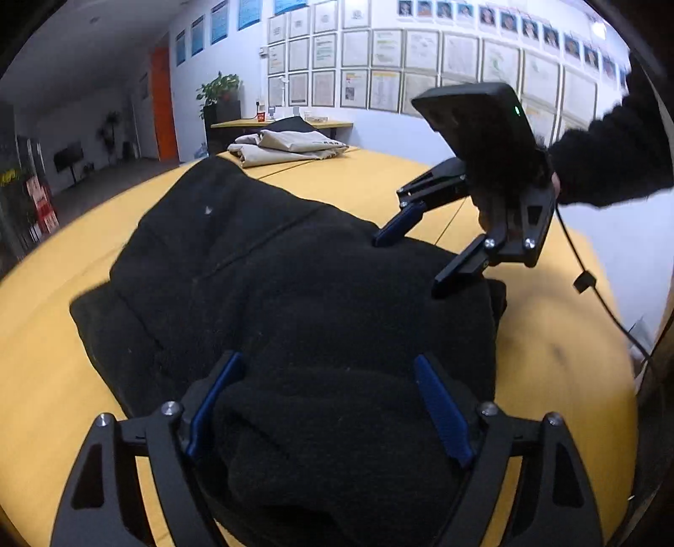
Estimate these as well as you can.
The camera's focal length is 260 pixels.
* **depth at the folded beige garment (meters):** 0.59
